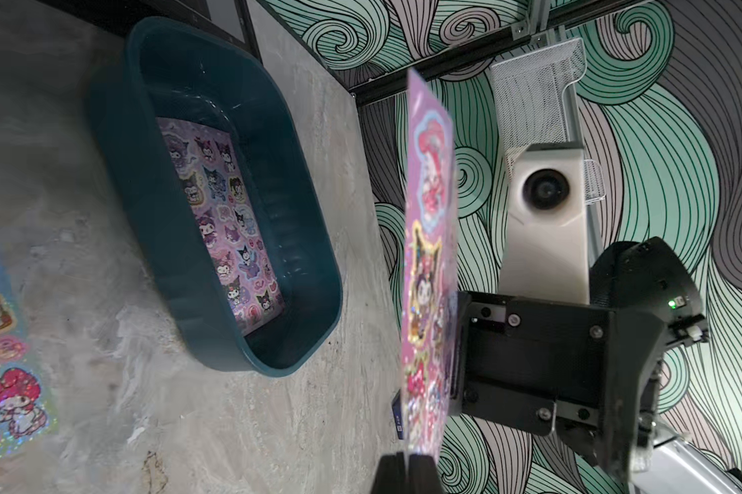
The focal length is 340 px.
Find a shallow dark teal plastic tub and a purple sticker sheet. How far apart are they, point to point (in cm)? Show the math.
Shallow dark teal plastic tub: pixel (182, 75), depth ≈ 27.6 cm
Purple sticker sheet: pixel (199, 146), depth ≈ 30.2 cm
Difference in the image plane ≈ 4.5 cm
Depth difference = 30.2 - 27.6 = 2.6 cm
Distance = √(difference in the image plane² + depth difference²) = √(4.5² + 2.6²) = 5.2 cm
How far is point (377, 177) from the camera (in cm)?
77.3
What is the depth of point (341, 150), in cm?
61.3
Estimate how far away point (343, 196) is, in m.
0.583
